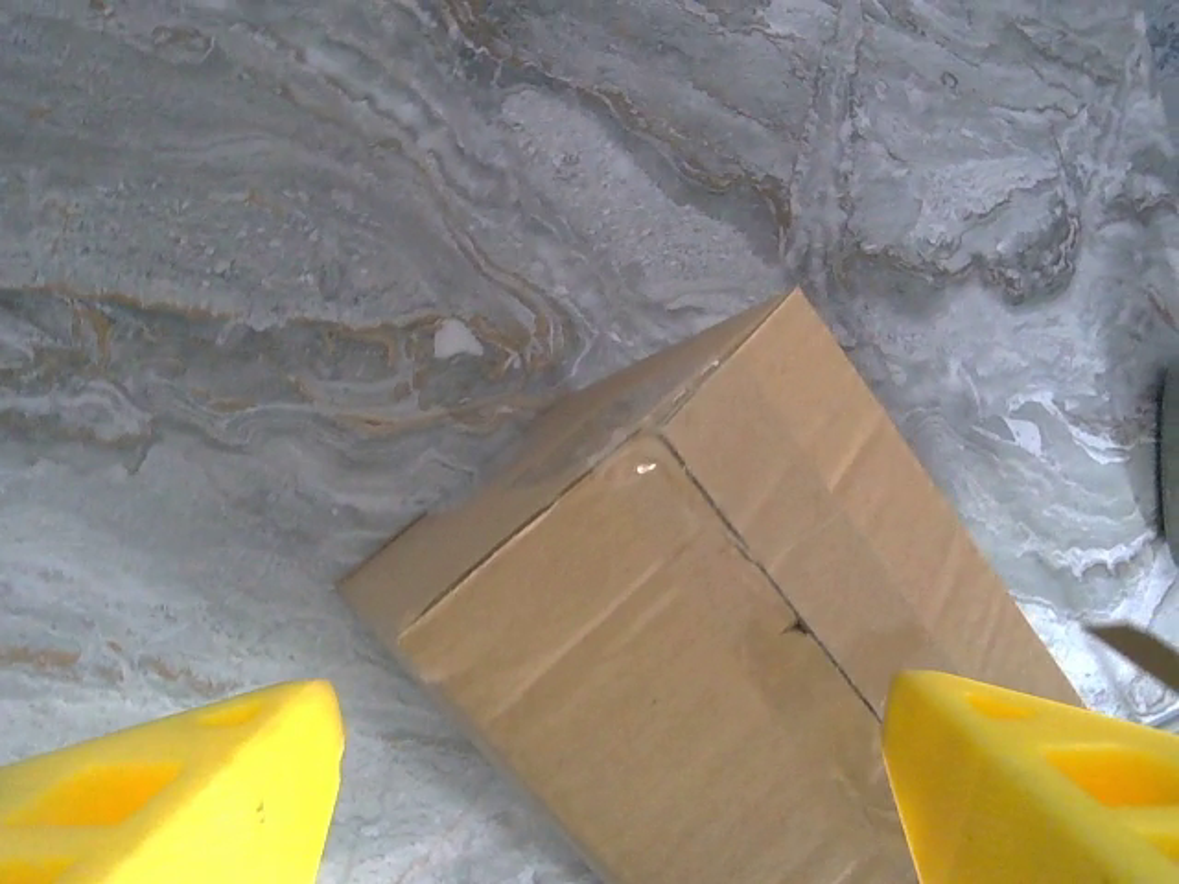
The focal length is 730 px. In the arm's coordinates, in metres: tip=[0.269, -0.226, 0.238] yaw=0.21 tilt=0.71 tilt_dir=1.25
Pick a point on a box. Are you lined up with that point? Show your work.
Box: pixel (669, 616)
Spot straight below the gripper: (498, 660)
Offset right in the image: about 0.037 m
Offset up in the image: about 0.007 m
Image right, in the arm's axes = (cos(yaw), sin(yaw)) = (cos(0.21), sin(0.21)) = (0.978, 0.208)
Image up, in the arm's axes = (-sin(yaw), cos(yaw)) = (-0.208, 0.978)
Move = offset right * image right + offset up * image up = 0.037 * (0.978, 0.208) + 0.007 * (-0.208, 0.978) = (0.035, 0.015) m
Goal = tip + move = (0.269, -0.226) + (0.035, 0.015) = (0.304, -0.211) m
Length of the move = sqrt(0.035^2 + 0.015^2) = 0.038 m
Lined up (within 0.02 m)? 0.038 >= 0.02, so no
